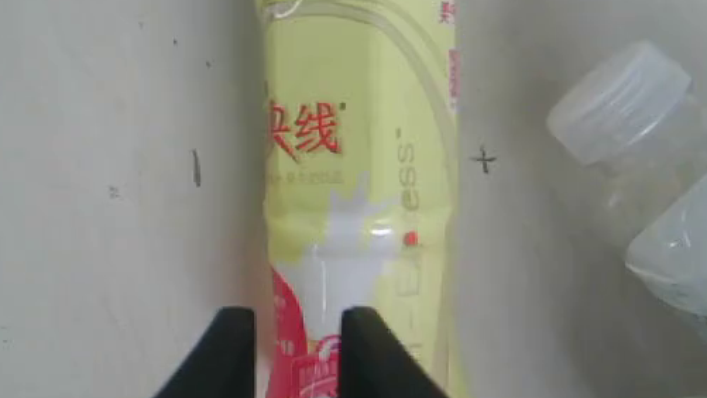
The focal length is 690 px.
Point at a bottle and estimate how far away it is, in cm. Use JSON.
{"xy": [361, 136], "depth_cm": 20.1}
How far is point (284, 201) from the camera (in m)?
0.209
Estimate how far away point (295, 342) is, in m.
0.207
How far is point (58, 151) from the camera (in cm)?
26.9
